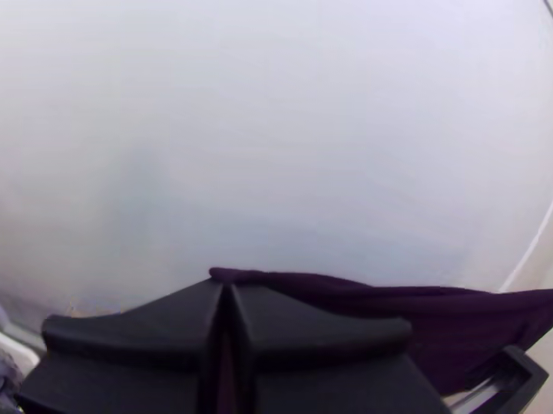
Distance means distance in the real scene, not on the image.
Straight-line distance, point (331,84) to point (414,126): 16.8 cm.
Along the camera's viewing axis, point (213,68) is 30.4 cm out.
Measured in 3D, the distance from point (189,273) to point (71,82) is 39.6 cm.
